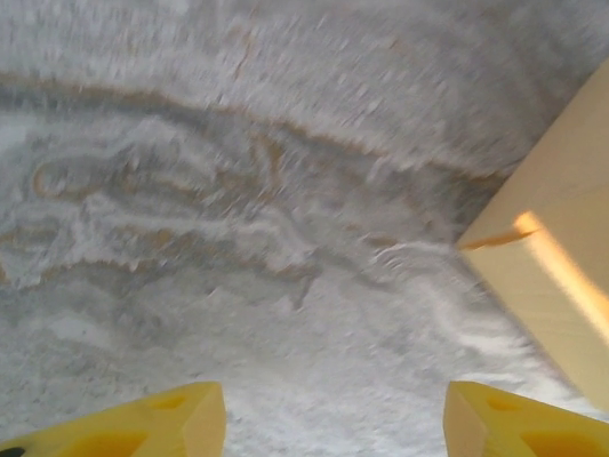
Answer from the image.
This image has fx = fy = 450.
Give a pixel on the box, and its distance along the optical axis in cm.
column 597, row 250, 13 cm
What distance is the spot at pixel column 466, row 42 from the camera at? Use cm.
Approximately 21 cm.
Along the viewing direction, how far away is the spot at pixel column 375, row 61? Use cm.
Approximately 19 cm.
